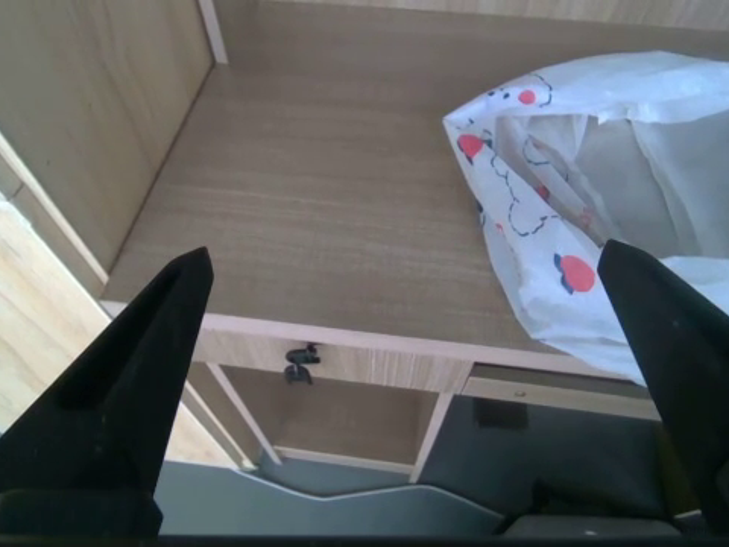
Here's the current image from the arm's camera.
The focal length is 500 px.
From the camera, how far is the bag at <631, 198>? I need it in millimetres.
Roughly 474 millimetres from the viewpoint.
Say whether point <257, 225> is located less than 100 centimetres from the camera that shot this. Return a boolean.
true
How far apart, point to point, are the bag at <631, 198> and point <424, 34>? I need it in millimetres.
Best guess: 328 millimetres.
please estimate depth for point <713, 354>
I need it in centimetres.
It's roughly 8.6 centimetres from the lens.
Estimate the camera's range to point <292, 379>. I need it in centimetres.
46.7 centimetres, roughly.
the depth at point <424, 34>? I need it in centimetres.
It's roughly 62.8 centimetres from the lens.
